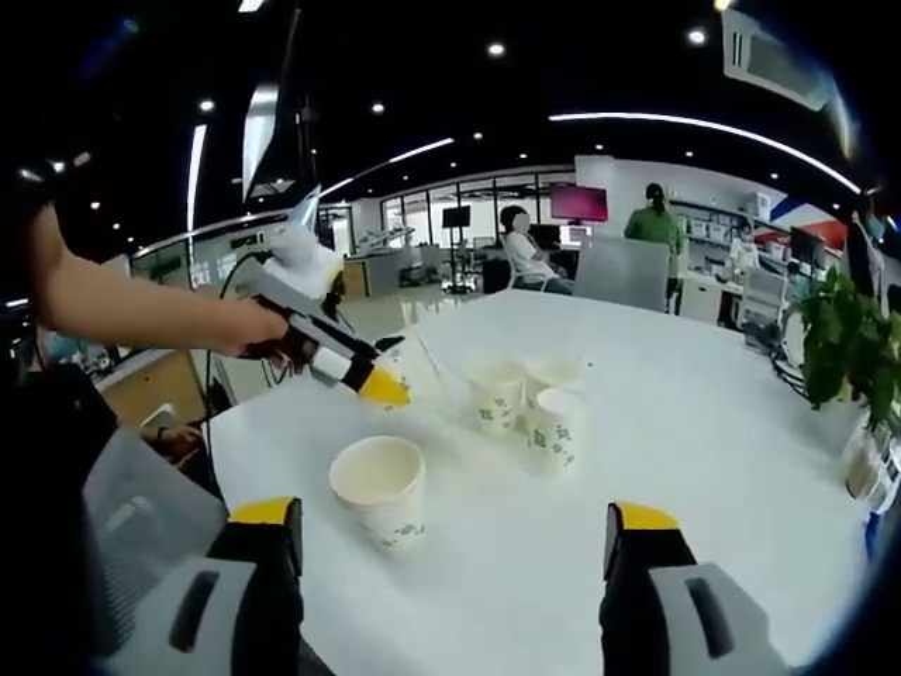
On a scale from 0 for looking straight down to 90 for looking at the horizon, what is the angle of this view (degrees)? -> roughly 70 degrees
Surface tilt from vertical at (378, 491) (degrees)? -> roughly 80 degrees
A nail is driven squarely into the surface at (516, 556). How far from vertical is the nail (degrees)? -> roughly 0 degrees
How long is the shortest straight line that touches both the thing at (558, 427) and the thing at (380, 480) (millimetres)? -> roughly 122 mm
